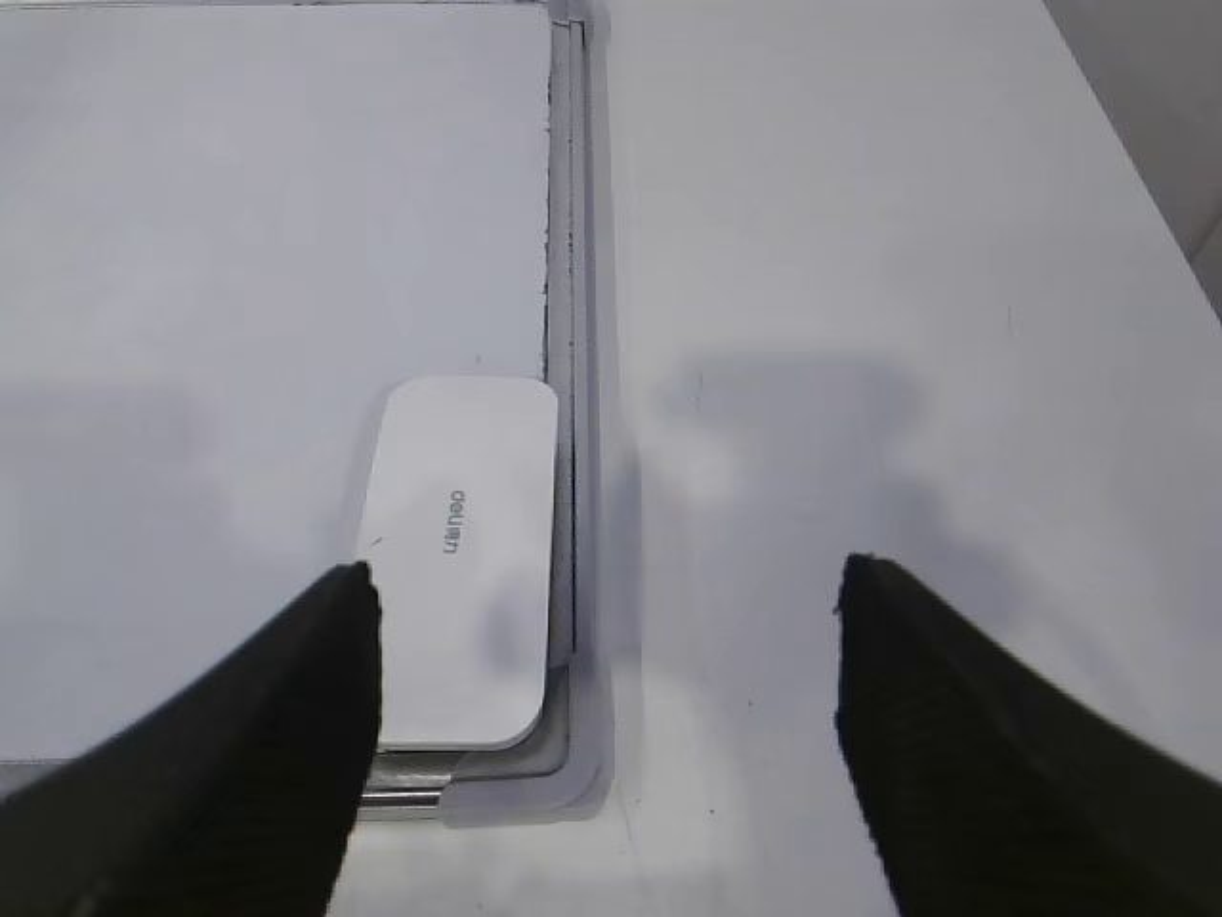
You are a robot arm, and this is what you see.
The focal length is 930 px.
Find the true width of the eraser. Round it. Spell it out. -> six centimetres
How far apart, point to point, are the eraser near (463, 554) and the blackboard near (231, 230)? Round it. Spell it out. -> twenty-two centimetres
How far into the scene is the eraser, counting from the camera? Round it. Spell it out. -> twenty-nine centimetres
